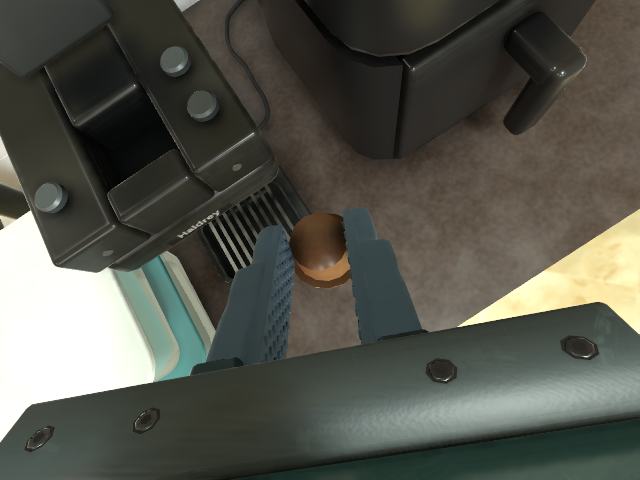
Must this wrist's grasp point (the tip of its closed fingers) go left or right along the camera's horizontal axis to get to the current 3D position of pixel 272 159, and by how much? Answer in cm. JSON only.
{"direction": "left", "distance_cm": 3.0}

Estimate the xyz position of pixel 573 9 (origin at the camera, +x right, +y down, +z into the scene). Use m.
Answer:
(0.231, -0.210, 0.328)

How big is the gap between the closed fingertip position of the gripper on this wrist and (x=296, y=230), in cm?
0.9

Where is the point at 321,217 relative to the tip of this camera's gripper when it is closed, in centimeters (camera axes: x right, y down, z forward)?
(0.2, -0.8, -0.1)

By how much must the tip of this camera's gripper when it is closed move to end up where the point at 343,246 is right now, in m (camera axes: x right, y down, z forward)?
(0.011, 0.004, -0.004)

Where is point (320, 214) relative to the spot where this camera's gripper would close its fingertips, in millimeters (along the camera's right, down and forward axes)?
(1, -10, 1)

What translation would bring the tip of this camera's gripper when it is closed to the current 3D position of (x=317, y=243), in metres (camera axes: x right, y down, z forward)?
(0.000, 0.003, -0.006)

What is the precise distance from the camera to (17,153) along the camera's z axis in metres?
0.213

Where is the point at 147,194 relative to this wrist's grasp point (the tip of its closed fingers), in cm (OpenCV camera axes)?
(-9.2, -2.3, 4.1)

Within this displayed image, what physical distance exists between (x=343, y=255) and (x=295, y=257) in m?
0.020

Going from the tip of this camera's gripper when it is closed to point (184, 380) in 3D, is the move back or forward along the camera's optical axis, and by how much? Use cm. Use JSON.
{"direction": "back", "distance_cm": 8.5}

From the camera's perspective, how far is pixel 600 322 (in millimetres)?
57

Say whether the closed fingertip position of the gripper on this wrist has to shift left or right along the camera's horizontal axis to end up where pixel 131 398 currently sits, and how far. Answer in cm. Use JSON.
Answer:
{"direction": "left", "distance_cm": 3.4}

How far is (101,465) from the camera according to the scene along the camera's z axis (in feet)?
0.186

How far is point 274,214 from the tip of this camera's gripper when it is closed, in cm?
27.2

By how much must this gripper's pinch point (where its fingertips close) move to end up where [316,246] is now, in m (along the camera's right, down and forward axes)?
(0.000, 0.004, -0.006)

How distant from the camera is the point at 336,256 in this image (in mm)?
148

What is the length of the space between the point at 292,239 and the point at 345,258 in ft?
0.079

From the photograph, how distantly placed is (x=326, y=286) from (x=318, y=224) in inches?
1.39

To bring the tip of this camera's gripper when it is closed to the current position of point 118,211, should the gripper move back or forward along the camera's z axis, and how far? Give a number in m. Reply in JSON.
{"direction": "forward", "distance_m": 0.042}
